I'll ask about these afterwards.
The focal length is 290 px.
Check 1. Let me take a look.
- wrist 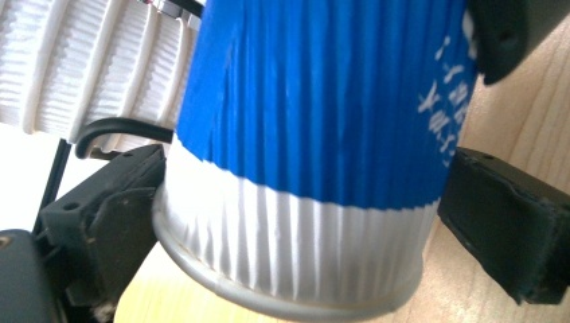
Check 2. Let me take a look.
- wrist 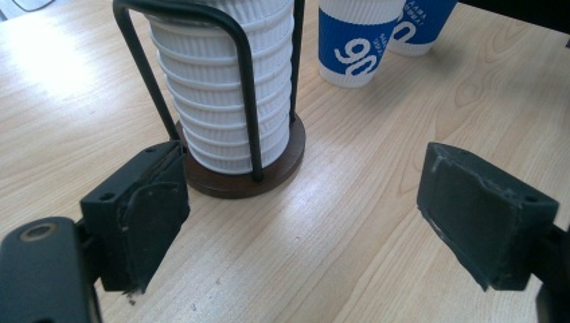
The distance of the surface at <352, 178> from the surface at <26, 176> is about twenty-five centimetres.
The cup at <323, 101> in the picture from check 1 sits five centimetres from the camera.
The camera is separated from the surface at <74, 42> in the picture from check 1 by eleven centimetres.
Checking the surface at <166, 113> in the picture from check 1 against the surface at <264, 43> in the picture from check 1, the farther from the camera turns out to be the surface at <166, 113> in the picture from check 1.
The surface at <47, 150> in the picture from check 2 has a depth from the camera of twenty-three centimetres.
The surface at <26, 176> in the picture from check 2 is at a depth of twenty-two centimetres.
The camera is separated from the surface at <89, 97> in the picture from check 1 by twelve centimetres.
